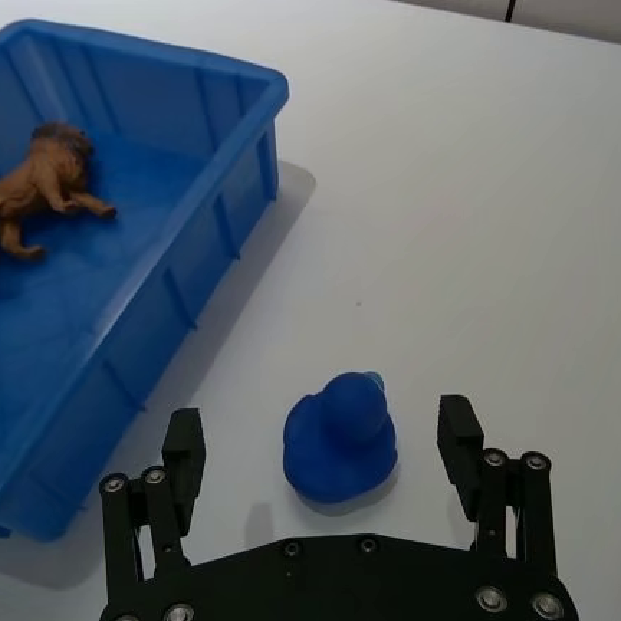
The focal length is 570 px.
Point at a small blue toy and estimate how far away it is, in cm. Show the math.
Pixel: (339, 430)
Opposite edges: (324, 389), (351, 497)
Span in pixels = √((351 − 324)² + (497 − 389)²) = 111 px
True span ≈ 4.4 cm
Depth = focal length × true span ÷ span in pixels = 570 × 4.4 ÷ 111 = 22.6 cm
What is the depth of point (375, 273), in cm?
30.2
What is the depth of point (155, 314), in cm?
24.3
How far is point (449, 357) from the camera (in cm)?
27.1
